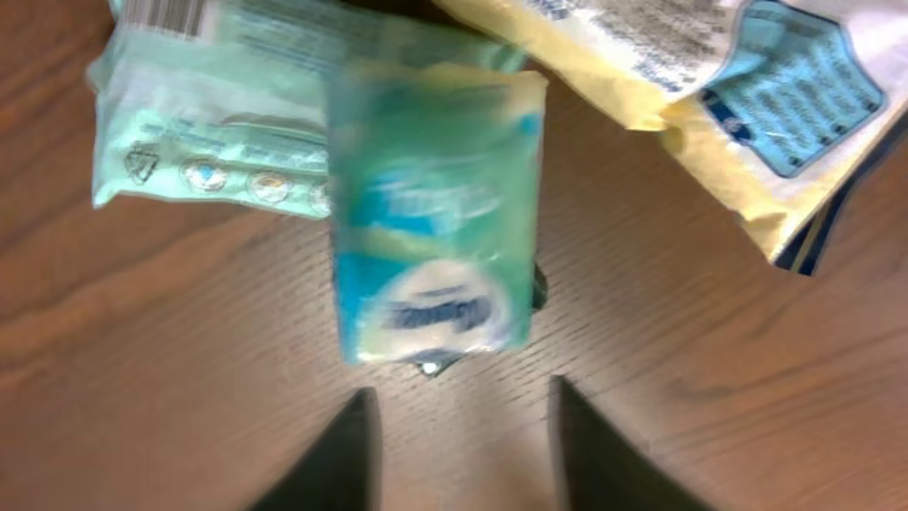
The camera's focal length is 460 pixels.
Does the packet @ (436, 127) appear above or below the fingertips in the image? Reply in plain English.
The packet @ (436, 127) appears above the fingertips in the image.
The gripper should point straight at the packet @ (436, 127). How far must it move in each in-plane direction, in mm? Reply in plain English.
3 millimetres left and 55 millimetres up, roughly.
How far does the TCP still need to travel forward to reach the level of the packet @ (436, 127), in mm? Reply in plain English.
I'd say 25 millimetres.
